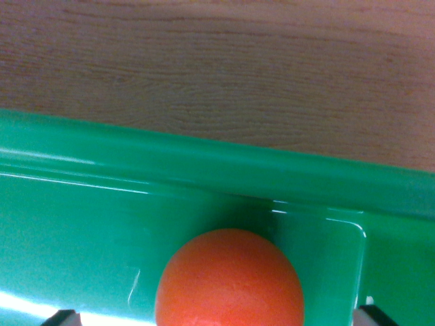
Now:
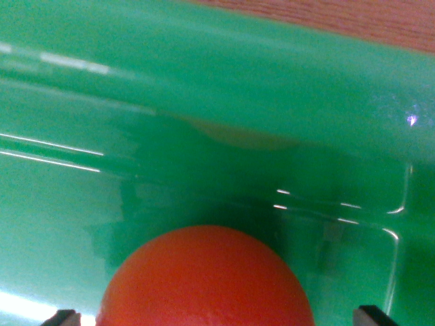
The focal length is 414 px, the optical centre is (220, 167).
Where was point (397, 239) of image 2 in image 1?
[361, 229]
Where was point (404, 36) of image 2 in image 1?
[357, 81]
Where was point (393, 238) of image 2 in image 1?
[358, 228]
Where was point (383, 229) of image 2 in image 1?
[350, 222]
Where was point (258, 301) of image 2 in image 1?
[264, 275]
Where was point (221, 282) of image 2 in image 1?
[240, 265]
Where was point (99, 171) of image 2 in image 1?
[144, 193]
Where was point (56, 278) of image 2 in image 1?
[118, 272]
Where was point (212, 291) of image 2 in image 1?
[234, 271]
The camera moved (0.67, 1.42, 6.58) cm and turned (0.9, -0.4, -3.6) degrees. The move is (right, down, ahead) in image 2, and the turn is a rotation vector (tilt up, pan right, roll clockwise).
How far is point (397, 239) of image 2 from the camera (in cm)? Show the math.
Same point in image 1: (361, 229)
Lens distortion: small
Corrected for the turn = (361, 229) rotated by (-0.9, 0.4, 3.6) degrees = (360, 245)
Shift in x = 360 - 397 = -37 px
Pixels from centre = 360 - 220 = 140 px
Depth = (focal length * move right - pixels from centre * move ahead) / shift = (414 * 0.67 - 140 * 6.58) / (-37) = (277.38 - 921.2) / (-37) = -643.82 / (-37) = 17.4 cm
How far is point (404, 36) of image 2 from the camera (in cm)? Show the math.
Same point in image 1: (357, 81)
Lens distortion: small
Corrected for the turn = (357, 81) rotated by (-0.9, 0.4, 3.6) degrees = (365, 96)
Shift in y = 96 - 36 = 60 px
Pixels from centre = 96 - 167 = -71 px
Depth = (focal length * move down - pixels from centre * move ahead) / shift = (414 * 1.42 - (-71) * 6.58) / 60 = (587.88 - (-467.18)) / 60 = 1055.06 / 60 = 17.6 cm
